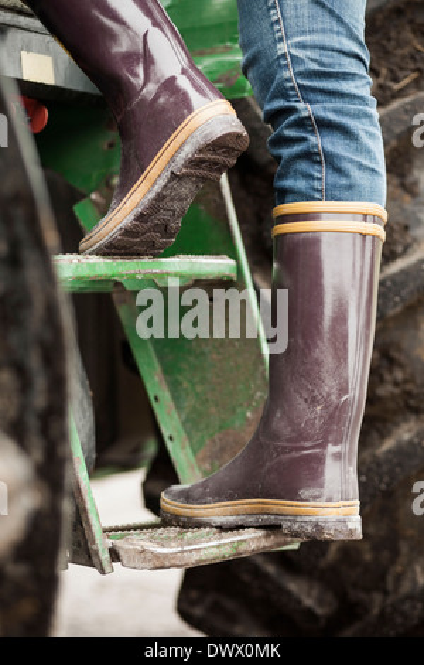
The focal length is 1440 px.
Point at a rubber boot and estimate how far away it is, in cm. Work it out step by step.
Position in the image: (305, 386)
Edges: (269, 525), (354, 205)
Size in the image = sqrt((354 - 269)**2 + (525 - 205)**2) = 331 px
Physical size ~ 45.1 cm
Distance from the camera = focal length * physical size / size in the image = 1440 * 45.1 / 331 = 196.2 cm
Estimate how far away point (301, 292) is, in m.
1.98
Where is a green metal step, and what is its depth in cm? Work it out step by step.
Position in the image: (188, 545)
Edges: (110, 548), (296, 542)
Size in the image = sqrt((296 - 110)**2 + (548 - 542)**2) = 186 px
Physical size ~ 24.7 cm
Distance from the camera = focal length * physical size / size in the image = 1440 * 24.7 / 186 = 191.2 cm
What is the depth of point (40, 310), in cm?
115.3
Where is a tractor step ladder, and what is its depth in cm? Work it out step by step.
Position in the image: (153, 532)
Edges: (130, 261), (164, 566)
Size in the image = sqrt((164 - 130)**2 + (566 - 261)**2) = 307 px
Physical size ~ 40.9 cm
Distance from the camera = focal length * physical size / size in the image = 1440 * 40.9 / 307 = 191.8 cm
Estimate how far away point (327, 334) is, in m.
1.96
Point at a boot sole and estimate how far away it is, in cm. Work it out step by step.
Position in the image: (276, 517)
Edges: (161, 512), (361, 522)
Size in the image = sqrt((361 - 161)**2 + (522 - 512)**2) = 200 px
Physical size ~ 26.9 cm
Distance from the camera = focal length * physical size / size in the image = 1440 * 26.9 / 200 = 193.7 cm
